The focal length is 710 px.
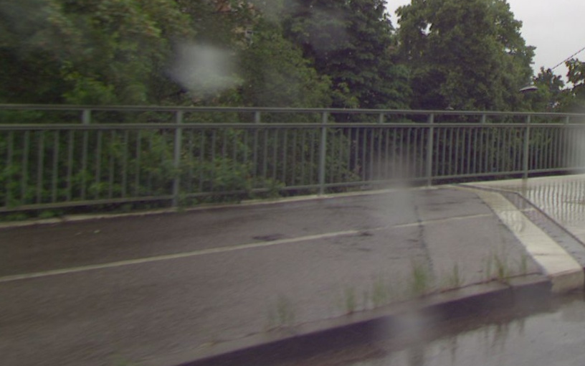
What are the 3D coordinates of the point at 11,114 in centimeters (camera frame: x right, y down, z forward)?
(-295, -72, 801)

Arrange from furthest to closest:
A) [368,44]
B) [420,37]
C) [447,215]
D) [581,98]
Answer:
[581,98], [420,37], [368,44], [447,215]

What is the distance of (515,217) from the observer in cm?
830

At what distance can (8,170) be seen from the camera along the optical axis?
7.84 meters

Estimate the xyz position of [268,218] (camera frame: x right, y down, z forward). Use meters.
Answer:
(-0.24, 0.37, 8.12)

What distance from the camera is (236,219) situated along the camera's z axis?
27.0ft

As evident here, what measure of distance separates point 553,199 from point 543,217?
62.8 inches

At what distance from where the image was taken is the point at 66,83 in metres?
9.19

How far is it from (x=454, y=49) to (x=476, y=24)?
7.59 ft

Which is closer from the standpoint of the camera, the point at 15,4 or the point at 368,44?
the point at 15,4

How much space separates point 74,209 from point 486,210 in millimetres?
5051

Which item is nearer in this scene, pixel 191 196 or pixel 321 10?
pixel 191 196

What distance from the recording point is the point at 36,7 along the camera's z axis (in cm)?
821

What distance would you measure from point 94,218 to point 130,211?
420 millimetres

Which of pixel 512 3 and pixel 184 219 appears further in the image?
pixel 512 3

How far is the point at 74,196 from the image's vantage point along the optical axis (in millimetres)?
8544

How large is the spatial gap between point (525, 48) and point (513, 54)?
13.4 metres

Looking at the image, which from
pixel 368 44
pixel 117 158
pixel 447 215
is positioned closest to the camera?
pixel 447 215

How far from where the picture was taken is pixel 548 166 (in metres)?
12.9

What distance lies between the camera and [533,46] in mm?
64223

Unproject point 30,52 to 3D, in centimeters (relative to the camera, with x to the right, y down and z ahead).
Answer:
(-286, -141, 823)

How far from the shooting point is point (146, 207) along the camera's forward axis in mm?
8842

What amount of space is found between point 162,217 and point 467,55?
37.2 metres
